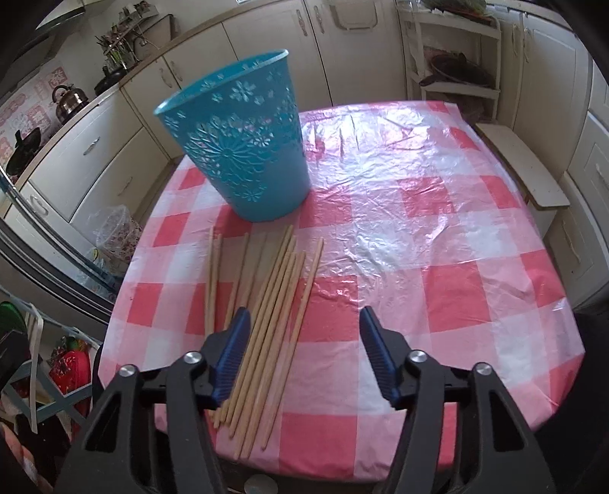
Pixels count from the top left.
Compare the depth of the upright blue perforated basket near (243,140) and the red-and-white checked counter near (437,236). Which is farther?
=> Probably the red-and-white checked counter.
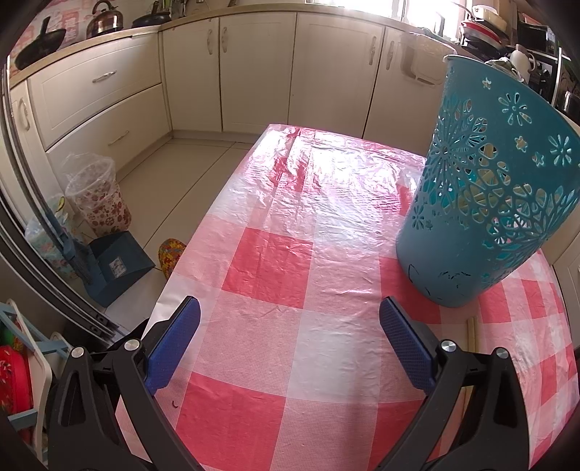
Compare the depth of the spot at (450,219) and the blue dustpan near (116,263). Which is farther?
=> Probably the blue dustpan near (116,263).
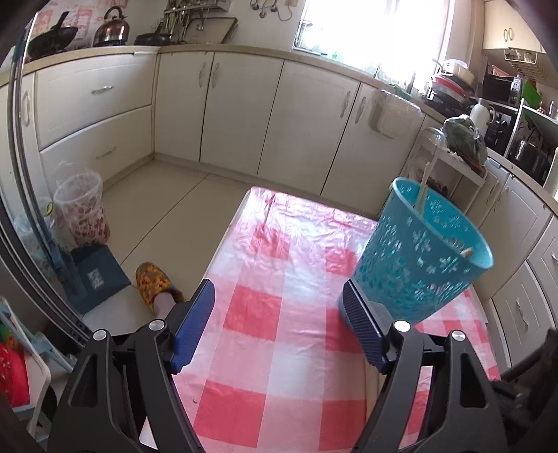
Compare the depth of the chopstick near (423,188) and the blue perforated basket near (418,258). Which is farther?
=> Probably the chopstick.
